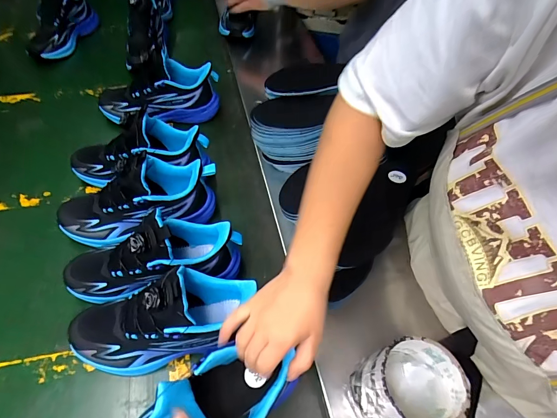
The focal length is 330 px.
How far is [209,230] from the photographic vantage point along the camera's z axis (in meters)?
0.462

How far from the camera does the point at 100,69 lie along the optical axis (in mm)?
784

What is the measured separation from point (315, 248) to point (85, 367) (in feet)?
1.149

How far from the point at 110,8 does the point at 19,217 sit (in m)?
0.690

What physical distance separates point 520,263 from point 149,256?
36.8cm

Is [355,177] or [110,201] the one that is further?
[110,201]

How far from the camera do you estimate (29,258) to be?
49.4cm

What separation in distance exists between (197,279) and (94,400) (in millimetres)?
197

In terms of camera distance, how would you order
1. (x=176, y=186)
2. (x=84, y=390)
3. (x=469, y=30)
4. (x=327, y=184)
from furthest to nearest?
1. (x=176, y=186)
2. (x=84, y=390)
3. (x=327, y=184)
4. (x=469, y=30)

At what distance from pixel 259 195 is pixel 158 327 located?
0.941ft

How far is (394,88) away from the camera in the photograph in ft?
0.867

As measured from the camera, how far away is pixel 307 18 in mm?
1170

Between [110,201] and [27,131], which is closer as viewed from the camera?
[110,201]

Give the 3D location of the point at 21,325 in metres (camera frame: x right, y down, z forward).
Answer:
(-0.360, 0.162, 0.440)

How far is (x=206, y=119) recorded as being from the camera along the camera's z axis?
0.686 m

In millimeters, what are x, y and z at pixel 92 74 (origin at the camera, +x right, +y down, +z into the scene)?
(-462, -331, 788)

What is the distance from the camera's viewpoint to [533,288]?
0.736ft

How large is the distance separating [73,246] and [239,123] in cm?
37.8

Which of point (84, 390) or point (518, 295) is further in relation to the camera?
point (84, 390)

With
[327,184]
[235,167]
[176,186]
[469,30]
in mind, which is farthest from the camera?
[235,167]

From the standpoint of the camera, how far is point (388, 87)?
268 millimetres

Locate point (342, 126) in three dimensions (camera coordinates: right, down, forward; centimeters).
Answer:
(5.7, -7.5, 30.2)

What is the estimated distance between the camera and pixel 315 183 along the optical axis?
0.319 metres
